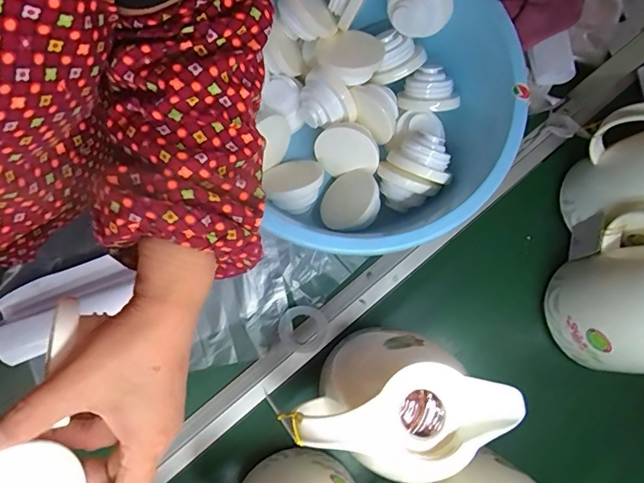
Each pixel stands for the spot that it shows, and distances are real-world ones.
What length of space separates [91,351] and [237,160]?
14.8cm

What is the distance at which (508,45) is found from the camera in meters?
0.459

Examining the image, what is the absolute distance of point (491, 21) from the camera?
46.1cm

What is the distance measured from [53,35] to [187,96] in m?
0.076

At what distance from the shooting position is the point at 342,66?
0.504 meters

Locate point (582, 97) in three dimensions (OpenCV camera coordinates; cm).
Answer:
(33.9, -18.7, 57.5)

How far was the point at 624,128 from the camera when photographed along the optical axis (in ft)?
1.591

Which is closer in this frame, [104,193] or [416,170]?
[104,193]

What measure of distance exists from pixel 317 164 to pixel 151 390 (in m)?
0.366

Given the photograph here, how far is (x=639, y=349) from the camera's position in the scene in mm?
468

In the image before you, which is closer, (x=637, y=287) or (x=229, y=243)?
(x=229, y=243)

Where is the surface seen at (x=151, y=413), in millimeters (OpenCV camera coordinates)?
(-100, 101, 261)

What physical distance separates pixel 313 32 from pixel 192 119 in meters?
0.274

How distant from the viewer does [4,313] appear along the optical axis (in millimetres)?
531

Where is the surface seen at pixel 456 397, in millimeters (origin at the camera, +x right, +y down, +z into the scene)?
(114, 132, 375)

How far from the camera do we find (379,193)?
0.545 metres

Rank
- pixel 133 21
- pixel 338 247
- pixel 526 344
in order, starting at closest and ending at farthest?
pixel 133 21
pixel 338 247
pixel 526 344

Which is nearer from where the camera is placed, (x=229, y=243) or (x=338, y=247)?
(x=229, y=243)

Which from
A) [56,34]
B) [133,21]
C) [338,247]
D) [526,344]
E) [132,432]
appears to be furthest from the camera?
[526,344]

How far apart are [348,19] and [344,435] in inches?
17.26

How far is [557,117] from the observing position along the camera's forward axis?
1.843ft

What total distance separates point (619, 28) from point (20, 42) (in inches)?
26.06

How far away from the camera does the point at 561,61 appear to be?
549 mm
